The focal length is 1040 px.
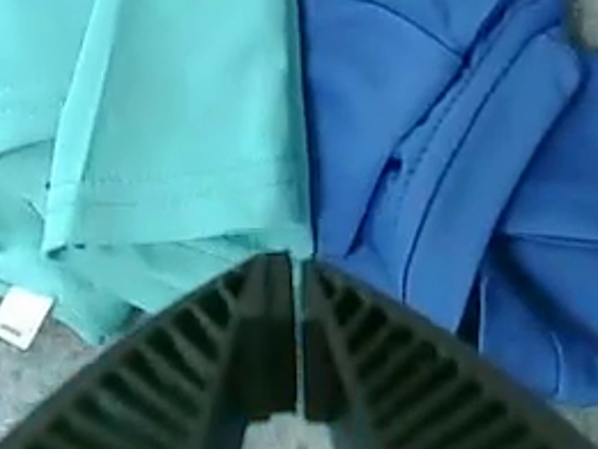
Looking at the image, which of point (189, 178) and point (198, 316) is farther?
point (189, 178)

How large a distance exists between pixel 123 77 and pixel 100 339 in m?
0.08

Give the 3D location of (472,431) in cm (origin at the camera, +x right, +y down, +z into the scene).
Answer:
(1.6, 1.9, 10.0)

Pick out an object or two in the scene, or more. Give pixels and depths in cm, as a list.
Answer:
- teal shirt (56, 61): 29.3 cm

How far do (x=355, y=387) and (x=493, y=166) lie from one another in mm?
161

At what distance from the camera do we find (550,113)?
10.25 inches

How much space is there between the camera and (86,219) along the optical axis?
27.7 cm

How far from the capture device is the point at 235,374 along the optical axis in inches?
4.63

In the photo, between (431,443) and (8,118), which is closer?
(431,443)

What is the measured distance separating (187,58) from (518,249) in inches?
4.01

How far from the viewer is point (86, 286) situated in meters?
0.30

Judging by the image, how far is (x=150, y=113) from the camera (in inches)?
11.04

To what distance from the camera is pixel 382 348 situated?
114mm

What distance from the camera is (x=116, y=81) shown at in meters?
0.28

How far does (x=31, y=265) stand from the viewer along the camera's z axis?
0.31m

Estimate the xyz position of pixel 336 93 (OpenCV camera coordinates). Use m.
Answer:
(0.010, -0.035, 0.279)

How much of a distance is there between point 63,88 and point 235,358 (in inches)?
7.52
